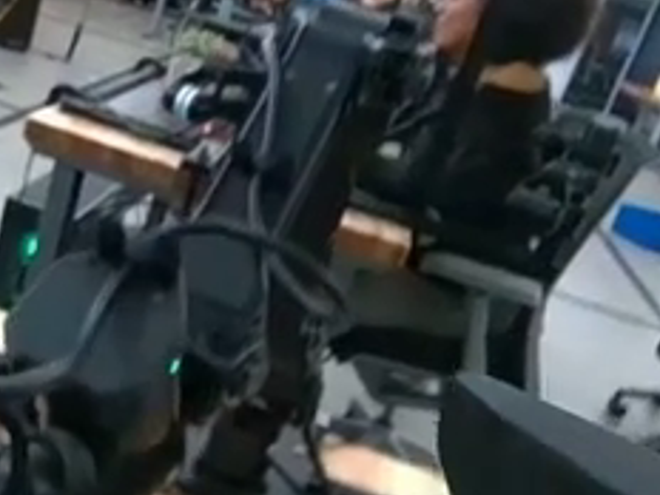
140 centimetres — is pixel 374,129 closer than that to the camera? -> yep
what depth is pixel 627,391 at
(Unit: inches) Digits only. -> 148.5
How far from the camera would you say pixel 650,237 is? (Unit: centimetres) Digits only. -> 577.7
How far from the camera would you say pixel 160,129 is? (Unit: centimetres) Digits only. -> 193.4
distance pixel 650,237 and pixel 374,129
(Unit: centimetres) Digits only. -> 547.8
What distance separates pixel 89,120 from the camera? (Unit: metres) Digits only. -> 1.895
